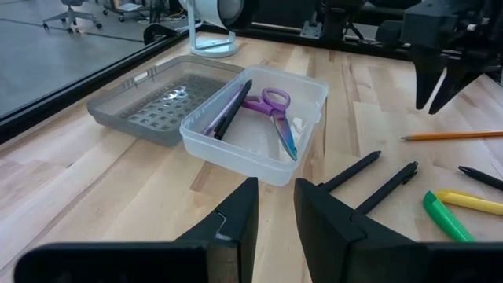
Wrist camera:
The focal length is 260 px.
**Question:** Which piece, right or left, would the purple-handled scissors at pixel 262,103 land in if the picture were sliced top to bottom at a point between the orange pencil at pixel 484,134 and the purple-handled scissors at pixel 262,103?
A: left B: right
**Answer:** A

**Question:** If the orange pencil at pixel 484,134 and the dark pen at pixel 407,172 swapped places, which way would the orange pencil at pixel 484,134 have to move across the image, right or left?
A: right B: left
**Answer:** B

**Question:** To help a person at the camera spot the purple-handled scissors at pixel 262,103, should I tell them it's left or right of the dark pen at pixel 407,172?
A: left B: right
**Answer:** A

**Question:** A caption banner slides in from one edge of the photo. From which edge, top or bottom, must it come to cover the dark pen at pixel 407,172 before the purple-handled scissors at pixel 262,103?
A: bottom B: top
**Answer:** A

